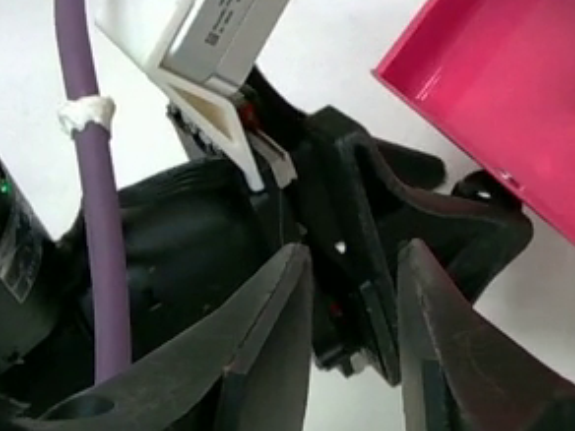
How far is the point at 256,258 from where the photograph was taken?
0.247 meters

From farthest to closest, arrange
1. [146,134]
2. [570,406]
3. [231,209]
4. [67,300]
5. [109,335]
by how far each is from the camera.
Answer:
[146,134]
[231,209]
[67,300]
[109,335]
[570,406]

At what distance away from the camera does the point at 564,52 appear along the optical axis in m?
0.322

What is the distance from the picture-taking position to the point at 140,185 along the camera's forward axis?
0.849 feet

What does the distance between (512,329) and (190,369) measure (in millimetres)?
307

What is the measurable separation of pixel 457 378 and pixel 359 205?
0.145 metres

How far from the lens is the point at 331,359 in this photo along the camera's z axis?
0.265 m

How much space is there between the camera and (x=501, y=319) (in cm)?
37.5

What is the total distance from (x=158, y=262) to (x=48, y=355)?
0.040 m

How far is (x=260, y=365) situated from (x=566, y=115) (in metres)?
0.254

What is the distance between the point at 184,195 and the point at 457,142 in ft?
0.439

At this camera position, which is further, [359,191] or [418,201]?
[418,201]

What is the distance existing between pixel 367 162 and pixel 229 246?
51mm

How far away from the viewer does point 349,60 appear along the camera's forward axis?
0.494 metres

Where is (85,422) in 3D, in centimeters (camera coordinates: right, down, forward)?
(-1.7, 1.7, 7.0)

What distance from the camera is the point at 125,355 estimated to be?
20.5cm

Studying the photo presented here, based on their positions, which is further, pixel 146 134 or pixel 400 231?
pixel 146 134

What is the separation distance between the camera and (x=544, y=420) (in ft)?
0.129

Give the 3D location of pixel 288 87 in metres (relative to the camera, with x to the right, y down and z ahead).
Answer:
(0.001, -0.085, 0.516)

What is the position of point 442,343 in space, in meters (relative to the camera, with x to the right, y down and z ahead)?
(0.018, 0.015, 0.092)

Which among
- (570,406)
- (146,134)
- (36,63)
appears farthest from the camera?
(36,63)

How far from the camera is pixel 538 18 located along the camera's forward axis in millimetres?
331

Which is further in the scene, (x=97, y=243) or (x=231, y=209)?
(x=231, y=209)
